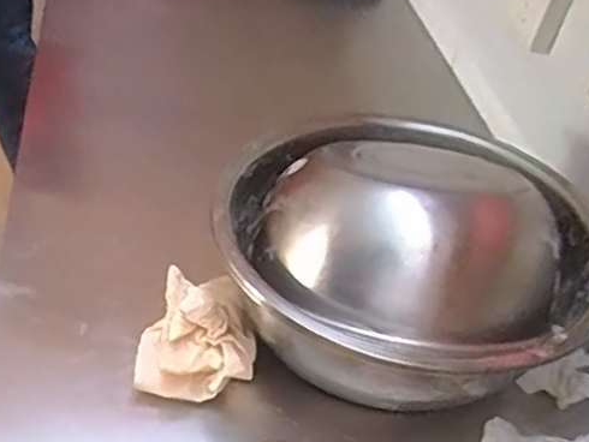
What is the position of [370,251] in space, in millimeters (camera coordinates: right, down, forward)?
(54, 25, 551)

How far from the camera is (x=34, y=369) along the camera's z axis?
60.0 centimetres

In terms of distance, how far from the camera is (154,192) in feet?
4.591

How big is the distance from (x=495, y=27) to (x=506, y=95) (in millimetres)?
83

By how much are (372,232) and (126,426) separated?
25.1cm

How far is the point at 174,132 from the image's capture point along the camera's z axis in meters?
1.392

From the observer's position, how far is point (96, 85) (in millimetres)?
1393

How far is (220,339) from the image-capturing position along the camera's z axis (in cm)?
60.7

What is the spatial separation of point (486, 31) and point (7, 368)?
0.733 m

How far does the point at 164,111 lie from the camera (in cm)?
138.0

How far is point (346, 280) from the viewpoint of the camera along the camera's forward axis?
0.559 metres

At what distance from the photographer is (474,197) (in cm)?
57.2

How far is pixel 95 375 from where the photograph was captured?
601 millimetres

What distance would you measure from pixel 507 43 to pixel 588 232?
1.137 ft

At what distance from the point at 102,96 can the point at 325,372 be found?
0.973m

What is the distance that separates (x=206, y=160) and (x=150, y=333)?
80.2 cm

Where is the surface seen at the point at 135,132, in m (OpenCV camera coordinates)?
(-0.311, -0.167, 1.392)

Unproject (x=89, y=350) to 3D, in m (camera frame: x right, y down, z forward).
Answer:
(-0.187, 0.117, 0.624)
